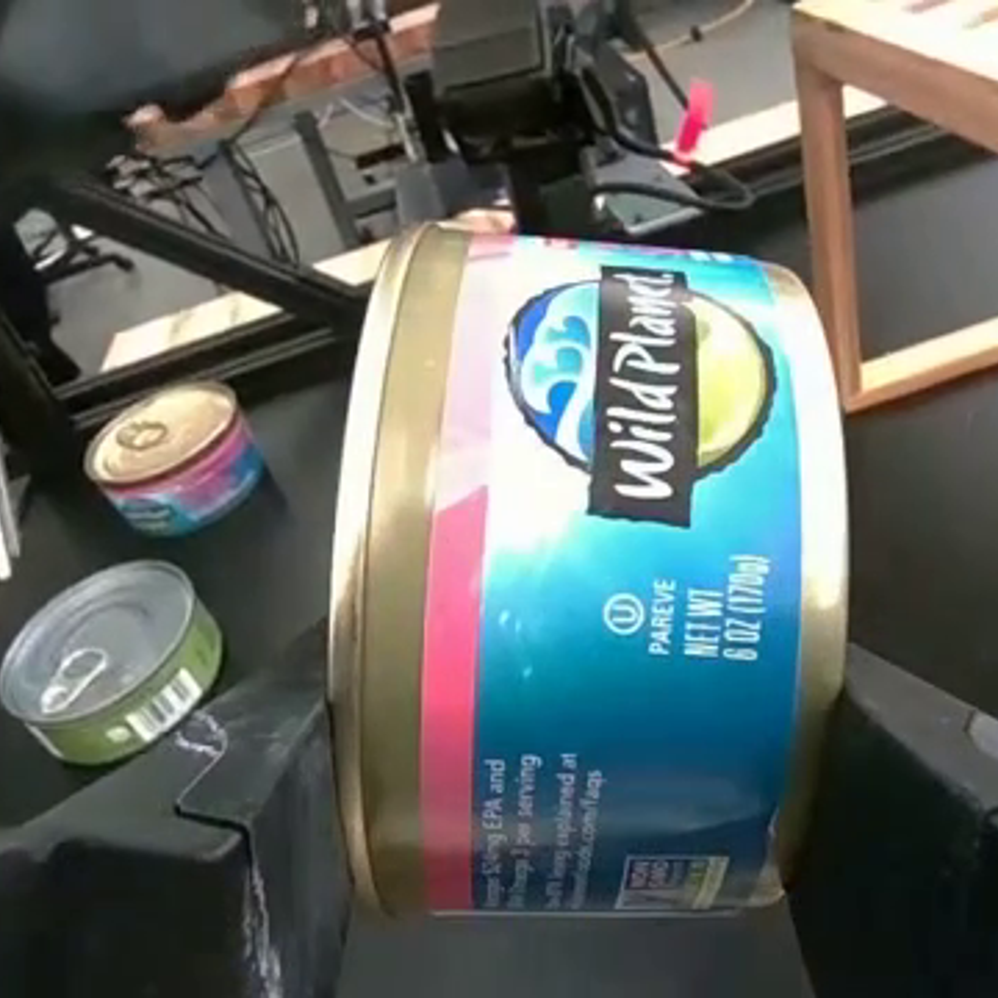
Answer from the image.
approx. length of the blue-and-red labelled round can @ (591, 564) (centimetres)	6.8
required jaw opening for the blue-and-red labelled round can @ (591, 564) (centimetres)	4.6
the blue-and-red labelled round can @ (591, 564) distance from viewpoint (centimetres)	8.0
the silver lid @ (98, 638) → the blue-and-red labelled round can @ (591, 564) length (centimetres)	34.8
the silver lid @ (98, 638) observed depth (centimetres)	37.7
